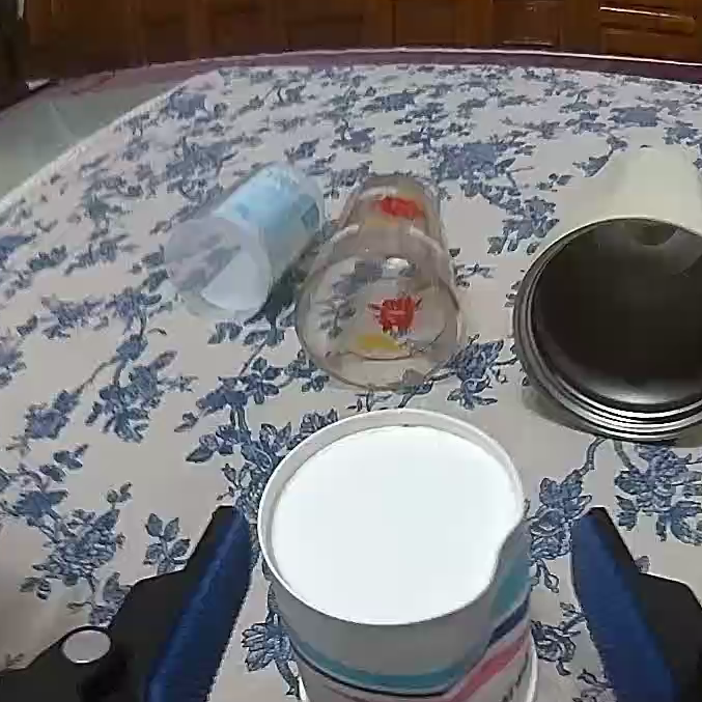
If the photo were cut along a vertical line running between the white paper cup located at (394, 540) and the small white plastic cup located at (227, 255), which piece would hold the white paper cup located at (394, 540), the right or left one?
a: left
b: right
b
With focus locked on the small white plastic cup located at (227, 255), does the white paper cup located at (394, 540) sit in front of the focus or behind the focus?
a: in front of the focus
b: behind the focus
a
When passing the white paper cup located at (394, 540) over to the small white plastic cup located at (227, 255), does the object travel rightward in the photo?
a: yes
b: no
b
